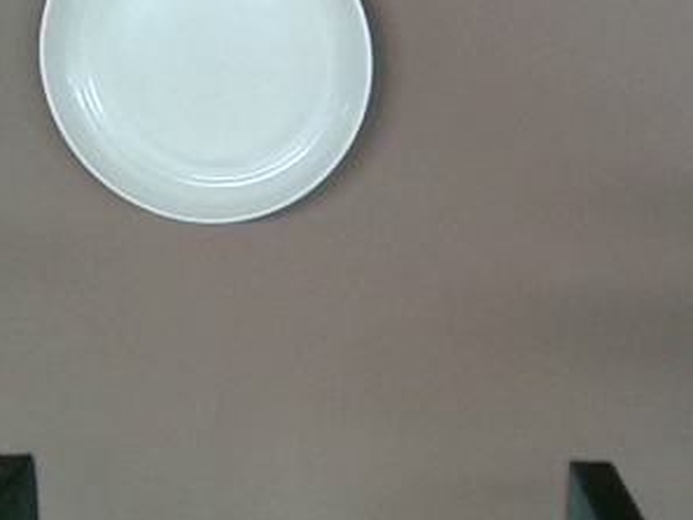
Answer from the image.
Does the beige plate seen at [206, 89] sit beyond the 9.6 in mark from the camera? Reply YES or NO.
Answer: YES.
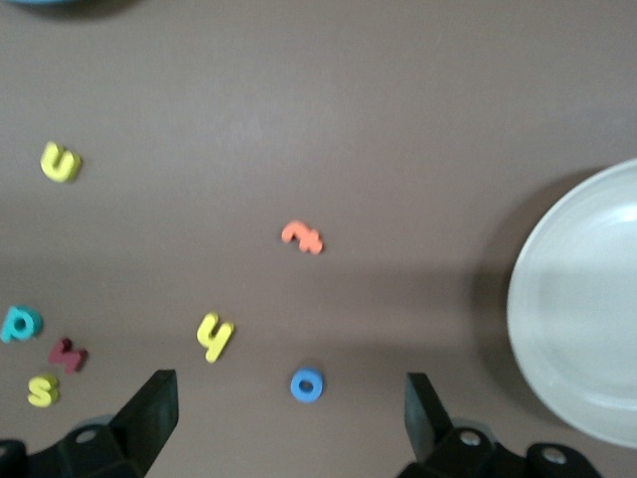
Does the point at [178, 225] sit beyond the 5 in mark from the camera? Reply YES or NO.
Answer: YES.
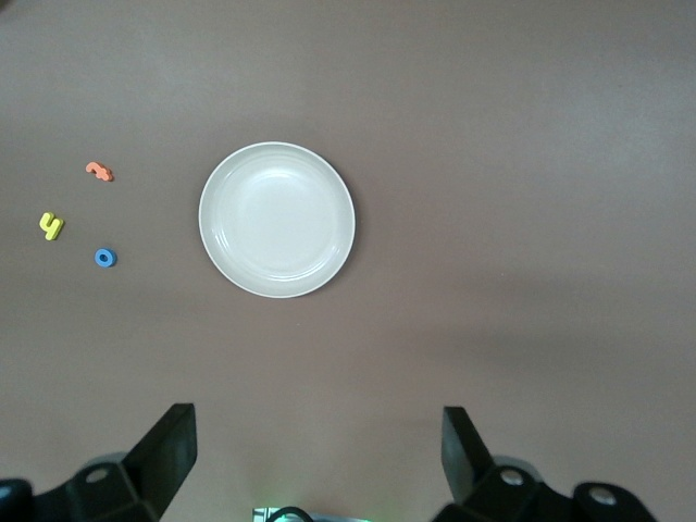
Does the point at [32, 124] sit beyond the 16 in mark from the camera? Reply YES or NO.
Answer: YES.
